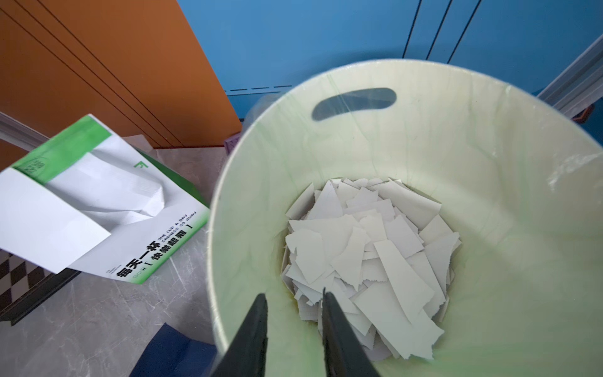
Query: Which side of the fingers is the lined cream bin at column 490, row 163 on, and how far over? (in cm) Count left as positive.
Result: -18.3
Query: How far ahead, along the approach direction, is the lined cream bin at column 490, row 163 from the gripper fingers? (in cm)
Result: 12.5
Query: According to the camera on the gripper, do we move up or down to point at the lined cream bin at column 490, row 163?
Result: up
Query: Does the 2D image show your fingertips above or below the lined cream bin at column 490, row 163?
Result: below
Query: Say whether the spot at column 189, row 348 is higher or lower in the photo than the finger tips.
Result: lower
